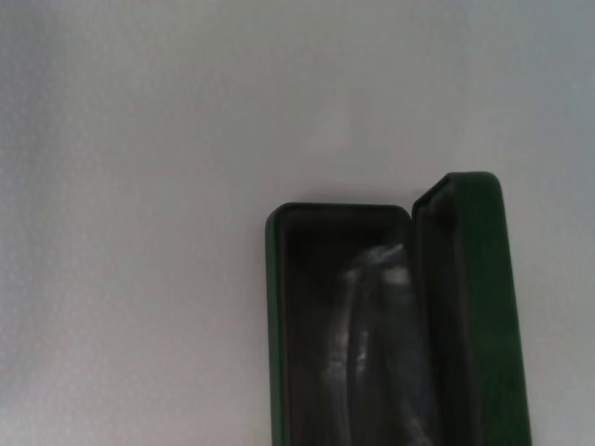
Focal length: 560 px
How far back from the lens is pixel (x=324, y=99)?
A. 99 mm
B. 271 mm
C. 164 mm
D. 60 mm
B.

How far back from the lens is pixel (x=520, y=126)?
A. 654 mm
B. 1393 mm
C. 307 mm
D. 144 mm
C.

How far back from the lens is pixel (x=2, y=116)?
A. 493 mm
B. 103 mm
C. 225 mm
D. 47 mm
C.

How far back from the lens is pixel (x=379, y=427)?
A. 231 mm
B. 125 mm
A.

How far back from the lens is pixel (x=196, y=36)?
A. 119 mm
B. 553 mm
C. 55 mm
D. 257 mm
D.

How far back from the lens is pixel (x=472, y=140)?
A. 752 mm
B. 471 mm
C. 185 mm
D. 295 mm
D.

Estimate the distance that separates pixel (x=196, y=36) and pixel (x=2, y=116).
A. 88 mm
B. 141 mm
A.

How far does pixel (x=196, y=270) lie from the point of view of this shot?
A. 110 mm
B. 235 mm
B.

